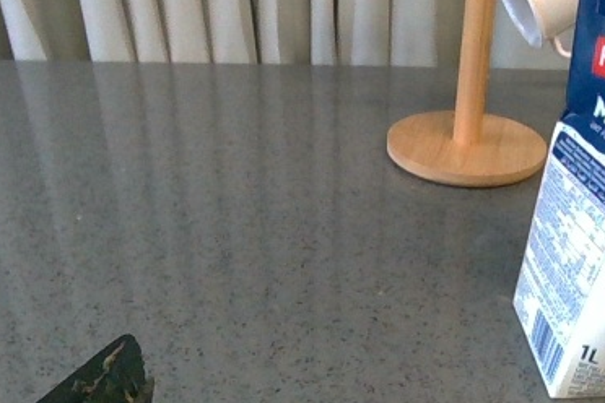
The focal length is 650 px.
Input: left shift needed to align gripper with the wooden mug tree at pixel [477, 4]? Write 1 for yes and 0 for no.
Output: 0
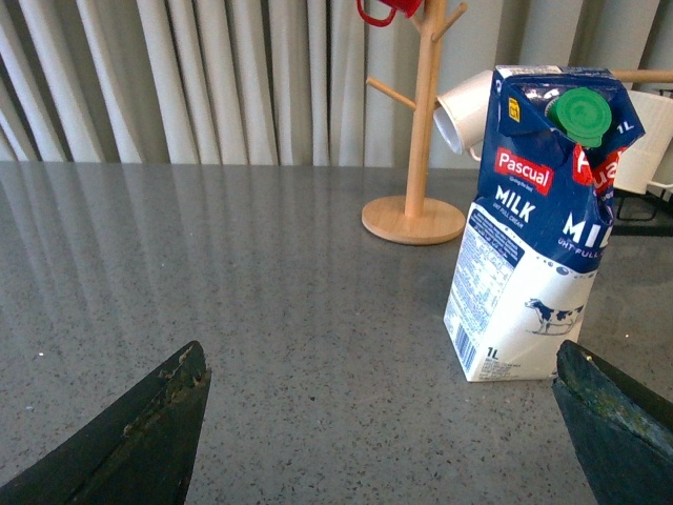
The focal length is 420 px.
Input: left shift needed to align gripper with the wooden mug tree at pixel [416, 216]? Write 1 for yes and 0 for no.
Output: 0
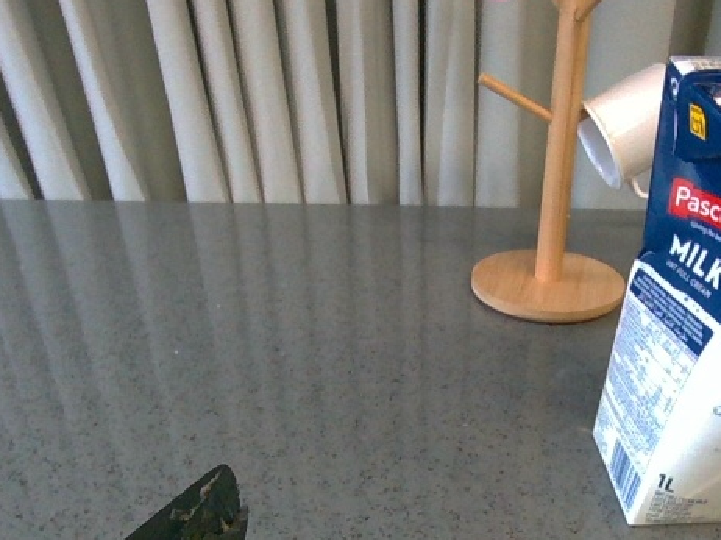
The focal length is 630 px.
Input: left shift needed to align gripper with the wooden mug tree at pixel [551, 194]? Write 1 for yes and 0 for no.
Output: 0
